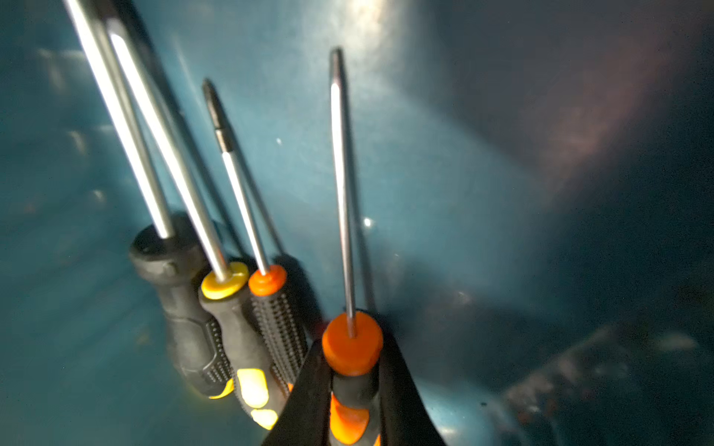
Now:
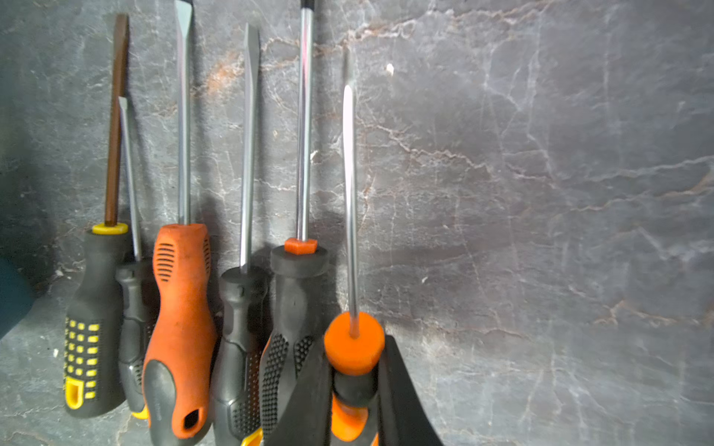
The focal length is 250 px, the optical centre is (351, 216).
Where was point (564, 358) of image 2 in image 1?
out of view
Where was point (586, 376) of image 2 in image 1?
out of view
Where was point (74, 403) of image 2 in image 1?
out of view
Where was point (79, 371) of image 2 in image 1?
out of view
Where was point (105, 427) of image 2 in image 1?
out of view
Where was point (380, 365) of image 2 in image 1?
on the gripper
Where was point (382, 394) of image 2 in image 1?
on the gripper
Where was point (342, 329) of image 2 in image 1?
moved
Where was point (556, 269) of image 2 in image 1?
out of view
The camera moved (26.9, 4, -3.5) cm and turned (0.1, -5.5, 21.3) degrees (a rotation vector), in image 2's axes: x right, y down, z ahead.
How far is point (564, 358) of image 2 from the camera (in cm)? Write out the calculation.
Match in image 1: out of view, so can't triangulate
Depth by eye ~ 10.6 cm
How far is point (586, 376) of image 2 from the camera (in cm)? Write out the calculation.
Match in image 1: out of view, so can't triangulate
Depth by eye ~ 10.6 cm
